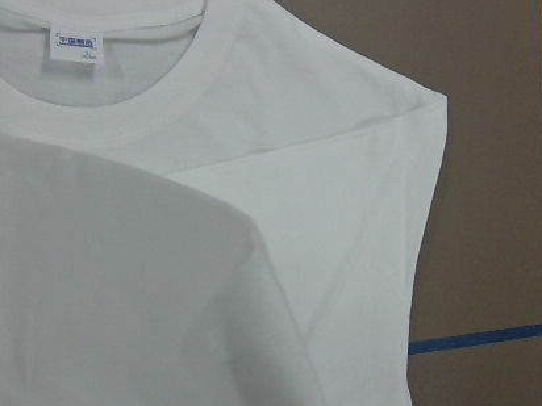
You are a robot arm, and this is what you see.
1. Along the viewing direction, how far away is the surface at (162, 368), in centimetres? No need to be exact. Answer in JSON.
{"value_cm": 26}
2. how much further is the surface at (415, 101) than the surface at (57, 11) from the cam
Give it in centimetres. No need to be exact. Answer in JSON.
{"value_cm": 9}
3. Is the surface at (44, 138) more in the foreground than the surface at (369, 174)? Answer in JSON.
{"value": true}
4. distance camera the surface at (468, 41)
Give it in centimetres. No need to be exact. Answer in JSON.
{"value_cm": 48}
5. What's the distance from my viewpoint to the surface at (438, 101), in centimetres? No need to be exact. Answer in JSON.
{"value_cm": 46}
